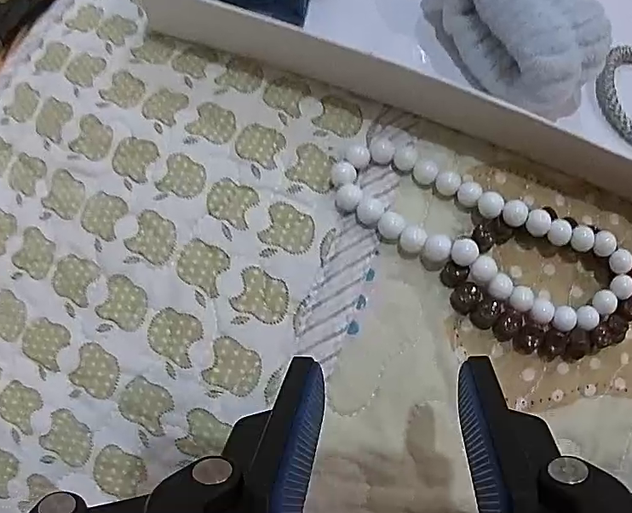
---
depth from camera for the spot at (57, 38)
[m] 0.213m.
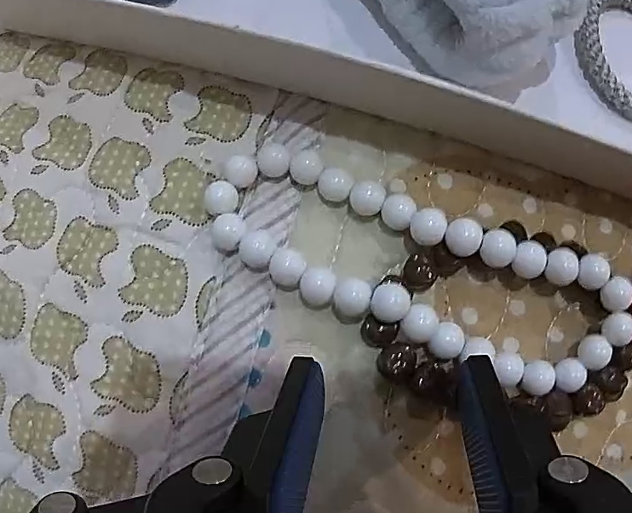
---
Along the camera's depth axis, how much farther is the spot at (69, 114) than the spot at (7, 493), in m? 0.030m.
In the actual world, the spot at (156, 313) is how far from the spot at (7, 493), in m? 0.072m.
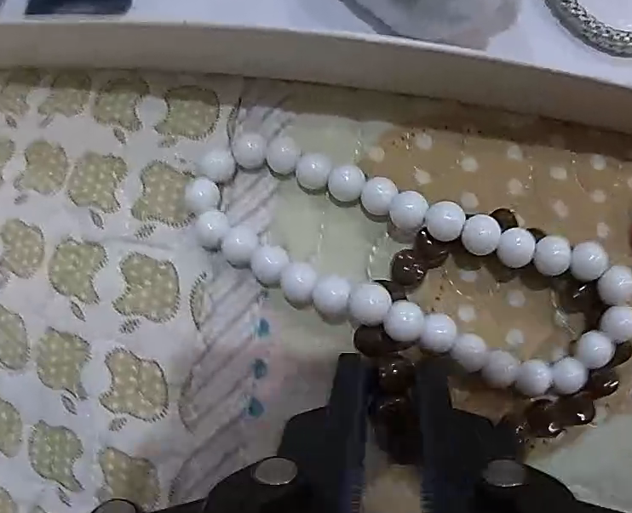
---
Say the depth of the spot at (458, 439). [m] 0.087m.
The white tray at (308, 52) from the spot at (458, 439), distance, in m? 0.095m.
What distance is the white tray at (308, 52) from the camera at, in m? 0.124m.
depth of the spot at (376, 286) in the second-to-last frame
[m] 0.137m.
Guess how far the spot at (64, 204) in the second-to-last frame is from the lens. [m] 0.142m.
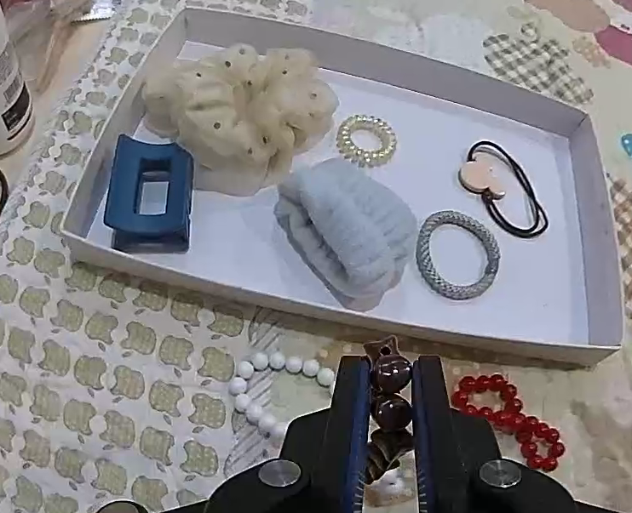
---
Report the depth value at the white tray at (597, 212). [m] 0.340m.
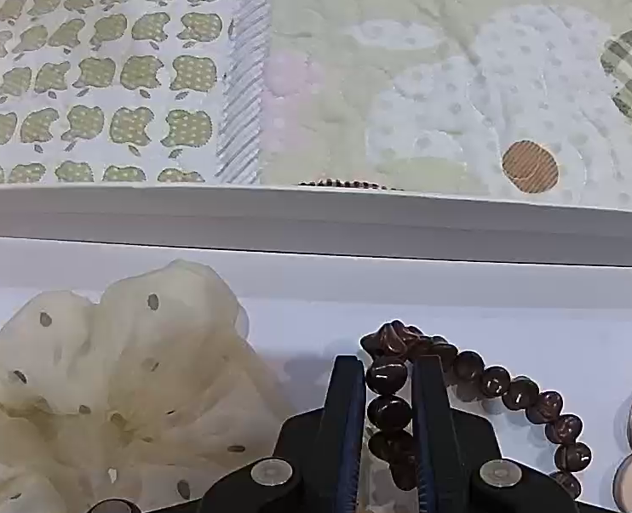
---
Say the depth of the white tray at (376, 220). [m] 0.149m.
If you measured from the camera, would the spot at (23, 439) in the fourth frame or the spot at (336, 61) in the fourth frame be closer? The spot at (23, 439) in the fourth frame.
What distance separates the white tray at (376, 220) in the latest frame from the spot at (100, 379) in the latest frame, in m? 0.088m.
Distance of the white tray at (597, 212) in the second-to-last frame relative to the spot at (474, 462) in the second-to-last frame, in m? 0.320m.
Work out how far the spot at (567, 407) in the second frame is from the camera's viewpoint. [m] 0.121m.
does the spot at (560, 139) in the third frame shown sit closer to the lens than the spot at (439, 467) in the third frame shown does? Nope.
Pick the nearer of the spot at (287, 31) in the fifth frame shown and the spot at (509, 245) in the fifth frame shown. The spot at (509, 245) in the fifth frame shown.
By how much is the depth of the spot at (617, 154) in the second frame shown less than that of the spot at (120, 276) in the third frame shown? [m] 0.022m.
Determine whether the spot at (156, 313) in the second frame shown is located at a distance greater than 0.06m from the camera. Yep.
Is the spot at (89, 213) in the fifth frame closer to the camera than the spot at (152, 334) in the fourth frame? Yep.
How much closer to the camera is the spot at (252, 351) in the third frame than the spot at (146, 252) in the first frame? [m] 0.053m.
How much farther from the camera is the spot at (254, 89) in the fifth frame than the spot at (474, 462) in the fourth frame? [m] 0.112m.
